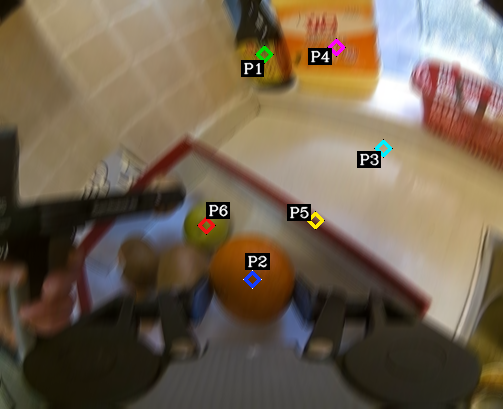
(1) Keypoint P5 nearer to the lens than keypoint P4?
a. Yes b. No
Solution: a. Yes
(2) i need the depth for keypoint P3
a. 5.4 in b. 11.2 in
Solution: b. 11.2 in
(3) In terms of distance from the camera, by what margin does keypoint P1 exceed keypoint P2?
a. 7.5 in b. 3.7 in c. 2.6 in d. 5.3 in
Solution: a. 7.5 in
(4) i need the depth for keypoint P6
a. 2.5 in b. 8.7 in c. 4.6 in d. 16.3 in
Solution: b. 8.7 in
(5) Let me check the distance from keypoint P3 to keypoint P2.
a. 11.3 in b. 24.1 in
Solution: a. 11.3 in
